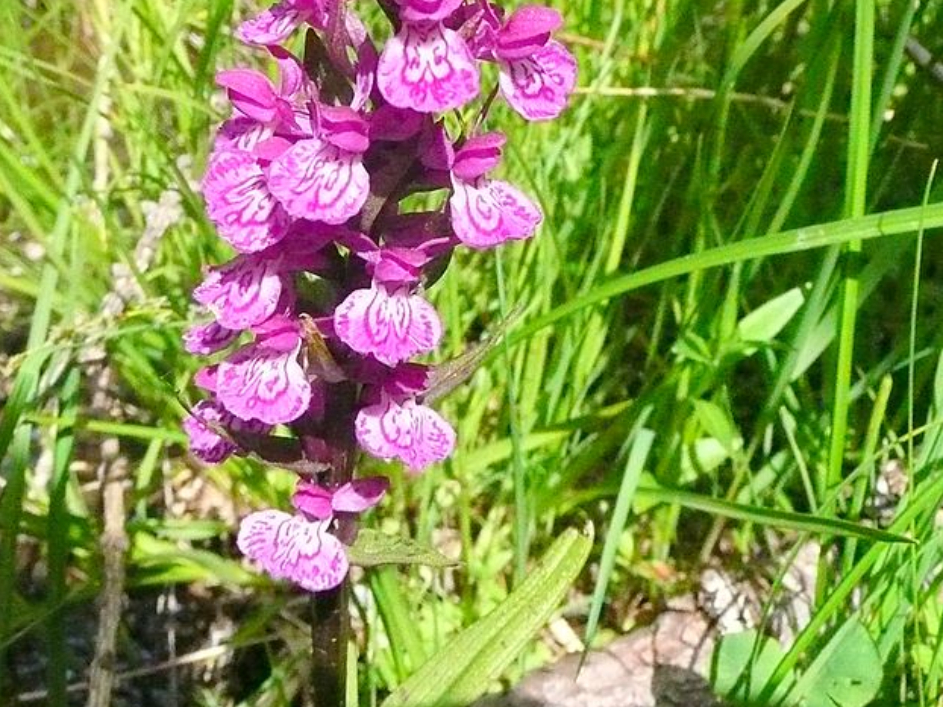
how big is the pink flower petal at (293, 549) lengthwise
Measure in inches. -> 0.6
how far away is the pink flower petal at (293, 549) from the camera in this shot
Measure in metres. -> 0.216
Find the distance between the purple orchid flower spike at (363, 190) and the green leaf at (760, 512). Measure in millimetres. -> 86
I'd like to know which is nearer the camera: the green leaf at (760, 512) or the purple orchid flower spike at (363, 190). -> purple orchid flower spike
